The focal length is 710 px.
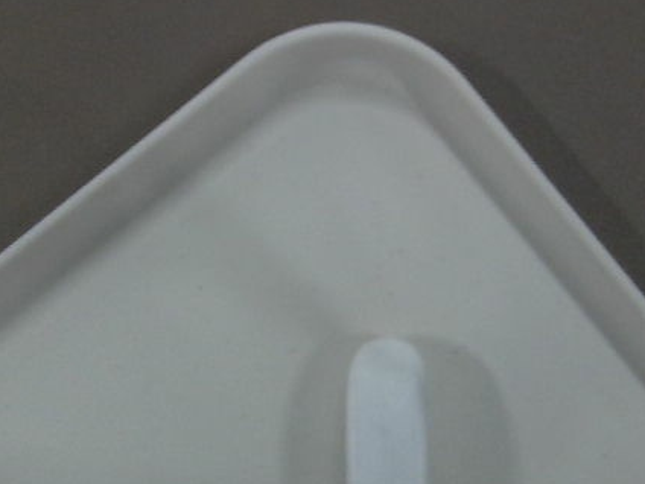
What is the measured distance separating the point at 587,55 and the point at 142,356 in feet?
0.415

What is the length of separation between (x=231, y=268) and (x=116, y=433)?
4.6cm

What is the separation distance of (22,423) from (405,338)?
0.300 feet

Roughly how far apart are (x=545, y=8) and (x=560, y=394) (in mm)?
91

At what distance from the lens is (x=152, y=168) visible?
6.28 inches

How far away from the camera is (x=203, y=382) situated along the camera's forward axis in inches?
6.56

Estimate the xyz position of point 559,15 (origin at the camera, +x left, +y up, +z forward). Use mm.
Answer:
(-56, 54, 165)

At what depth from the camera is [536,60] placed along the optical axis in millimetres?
165

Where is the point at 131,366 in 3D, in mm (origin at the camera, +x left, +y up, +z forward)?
(44, -29, 167)

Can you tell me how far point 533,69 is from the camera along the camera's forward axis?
16.5 cm

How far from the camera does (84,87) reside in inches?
6.64

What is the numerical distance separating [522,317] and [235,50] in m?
0.092

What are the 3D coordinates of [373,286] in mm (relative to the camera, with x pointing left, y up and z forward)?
(-12, -10, 165)

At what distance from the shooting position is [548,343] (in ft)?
0.537

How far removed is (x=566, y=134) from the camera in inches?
6.48

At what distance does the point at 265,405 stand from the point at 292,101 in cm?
7.1

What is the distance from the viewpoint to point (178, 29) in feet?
0.551

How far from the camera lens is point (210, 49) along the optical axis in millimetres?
168
